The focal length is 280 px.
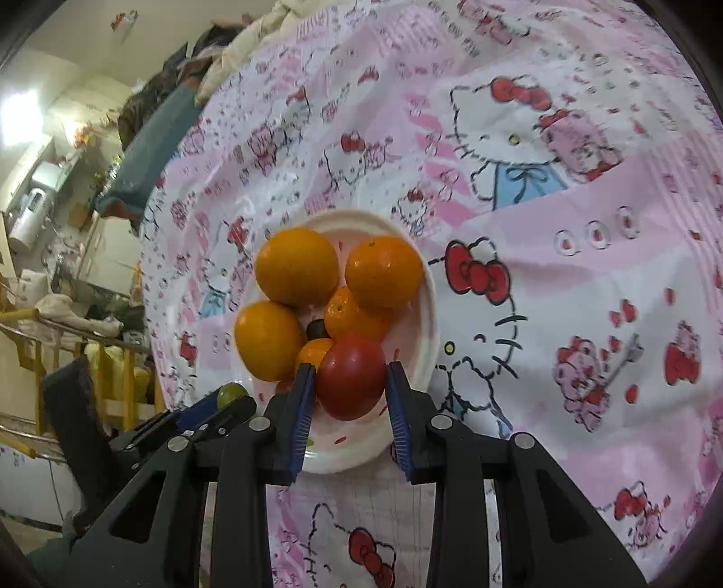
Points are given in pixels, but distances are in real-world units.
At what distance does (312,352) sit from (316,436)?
6.7 cm

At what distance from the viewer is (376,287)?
14.7cm

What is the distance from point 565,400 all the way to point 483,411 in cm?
4.6

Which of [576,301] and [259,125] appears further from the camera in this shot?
[259,125]

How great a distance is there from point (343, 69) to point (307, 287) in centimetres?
28.5

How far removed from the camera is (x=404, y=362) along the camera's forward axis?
16.7cm

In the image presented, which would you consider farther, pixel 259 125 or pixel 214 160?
pixel 214 160

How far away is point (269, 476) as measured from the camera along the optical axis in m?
0.064

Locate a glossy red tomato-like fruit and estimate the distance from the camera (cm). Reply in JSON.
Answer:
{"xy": [350, 378], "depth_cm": 11.1}

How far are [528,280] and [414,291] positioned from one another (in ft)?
0.212

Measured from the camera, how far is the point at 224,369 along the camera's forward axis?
26.9cm

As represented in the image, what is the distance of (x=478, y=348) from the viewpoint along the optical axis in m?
0.137

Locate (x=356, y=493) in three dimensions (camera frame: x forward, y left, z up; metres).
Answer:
(0.161, -0.004, -0.133)

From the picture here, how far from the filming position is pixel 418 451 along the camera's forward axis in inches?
2.72

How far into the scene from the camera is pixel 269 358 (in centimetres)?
19.2

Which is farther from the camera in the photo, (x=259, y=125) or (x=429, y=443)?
(x=259, y=125)

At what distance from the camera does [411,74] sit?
0.210m

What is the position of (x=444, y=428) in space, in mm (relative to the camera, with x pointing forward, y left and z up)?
(74, -28, -38)
